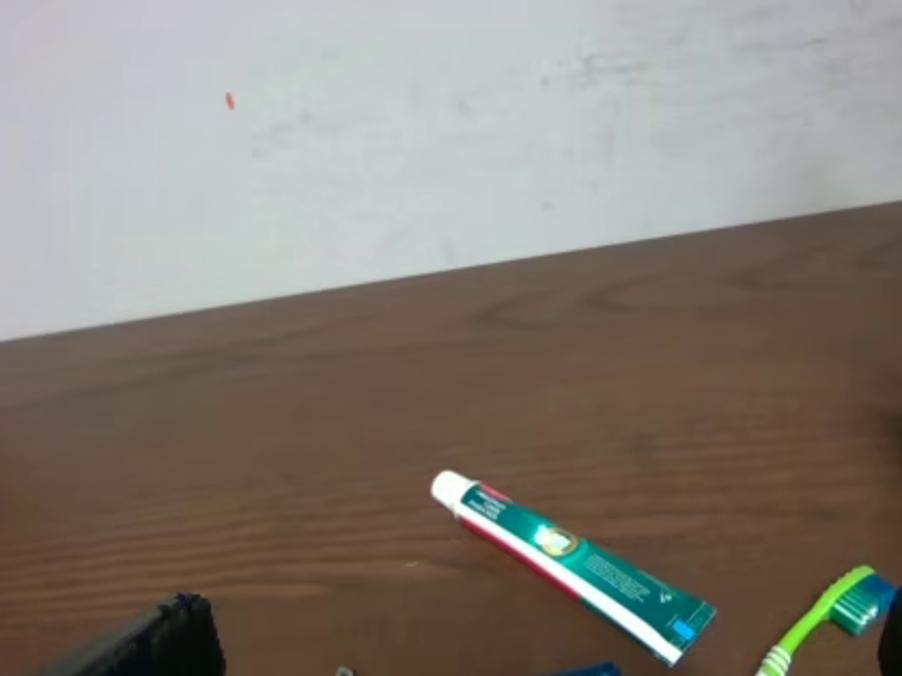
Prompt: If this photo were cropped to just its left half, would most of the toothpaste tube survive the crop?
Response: no

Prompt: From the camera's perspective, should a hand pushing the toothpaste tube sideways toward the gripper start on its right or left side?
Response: right

